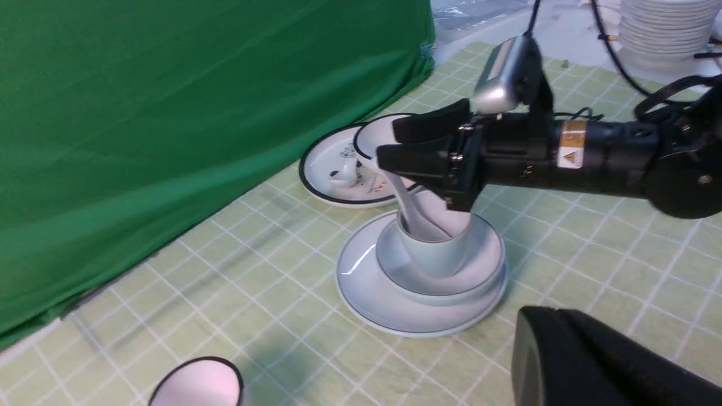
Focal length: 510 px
**Question:** What distance is the spot at [443, 362] from the camera at? [meters]
**Answer:** 0.471

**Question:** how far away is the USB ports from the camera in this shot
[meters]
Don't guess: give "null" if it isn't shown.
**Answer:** null

**Question:** What's the depth to the spot at [260, 325]? [meters]
**Answer:** 0.533

**Question:** Which one is more in the foreground, the spoon or the spot at [266, 148]? Don't guess: give "null" if it isn't shown.
**Answer:** spoon

**Question:** What's the camera's distance to the black-rimmed bowl at pixel [373, 134]? [meters]
Don't guess: give "null" if it isn't shown.
**Answer:** 0.682

**Question:** Camera-to-black-rimmed plate at pixel [307, 180] range? [meters]
Don't guess: give "null" if it isn't shown.
**Answer:** 0.673

